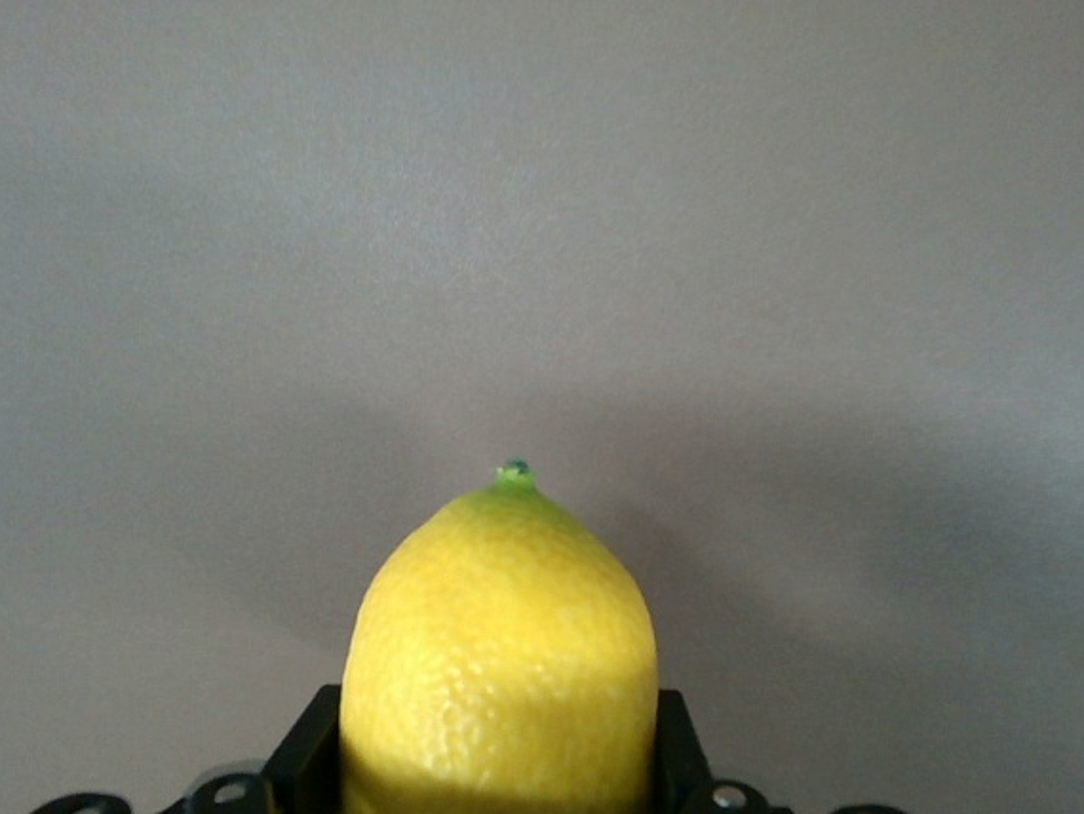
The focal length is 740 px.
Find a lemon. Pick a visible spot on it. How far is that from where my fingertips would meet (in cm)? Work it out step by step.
Where the fingertips would meet: at (499, 743), depth ≈ 16.4 cm
Lemon: at (499, 683), depth ≈ 11.5 cm
Forward = object depth − fingertip depth = 11.5 − 16.4 = -4.9 cm
Right of the fingertips ≈ 0.3 cm
Down from the fingertips ≈ -2.8 cm
Straight-line distance = √(forward² + right² + down²) = √((-4.9)² + 0.3² + (-2.8)²) = 5.7 cm
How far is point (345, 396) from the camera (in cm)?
24.3
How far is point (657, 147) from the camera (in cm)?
22.0
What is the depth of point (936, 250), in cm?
21.6
